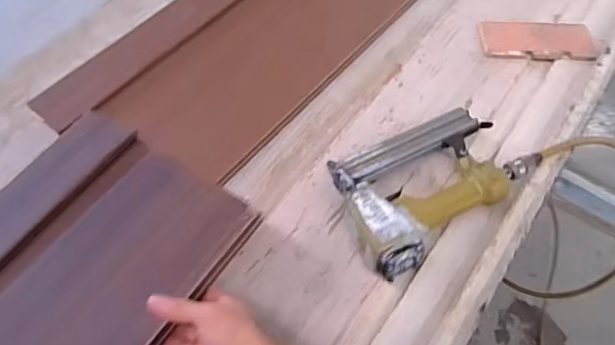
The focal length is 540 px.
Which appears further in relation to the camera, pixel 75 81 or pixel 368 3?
pixel 368 3

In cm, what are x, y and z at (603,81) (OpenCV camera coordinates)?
(41.7, -12.8, 75.9)

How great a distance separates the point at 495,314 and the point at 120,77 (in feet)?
3.831

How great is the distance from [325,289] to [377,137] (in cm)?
23.6

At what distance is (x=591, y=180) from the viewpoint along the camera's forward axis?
166.5 centimetres

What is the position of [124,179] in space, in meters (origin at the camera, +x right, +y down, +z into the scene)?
(-0.196, 0.008, 0.577)

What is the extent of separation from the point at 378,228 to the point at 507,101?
0.337 meters

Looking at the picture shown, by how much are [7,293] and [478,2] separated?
79.9 cm

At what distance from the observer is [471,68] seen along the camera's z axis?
0.821 meters

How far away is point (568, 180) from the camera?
1712 millimetres

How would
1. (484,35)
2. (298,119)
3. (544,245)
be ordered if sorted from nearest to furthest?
(298,119), (484,35), (544,245)

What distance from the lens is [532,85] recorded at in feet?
2.643

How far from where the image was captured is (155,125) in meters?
0.662

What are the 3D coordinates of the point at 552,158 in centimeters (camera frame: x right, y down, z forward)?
(31.2, -1.8, 68.6)

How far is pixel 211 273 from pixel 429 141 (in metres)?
0.346

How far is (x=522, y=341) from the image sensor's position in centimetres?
144.3

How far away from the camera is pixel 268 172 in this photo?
2.345 feet

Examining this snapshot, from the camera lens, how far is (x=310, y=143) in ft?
2.438

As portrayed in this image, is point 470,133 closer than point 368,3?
Yes

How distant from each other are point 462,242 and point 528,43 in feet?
1.232

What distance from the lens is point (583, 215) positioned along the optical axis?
1.673 meters

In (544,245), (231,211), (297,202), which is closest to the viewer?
(231,211)

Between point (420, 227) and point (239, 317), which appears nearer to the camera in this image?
point (239, 317)
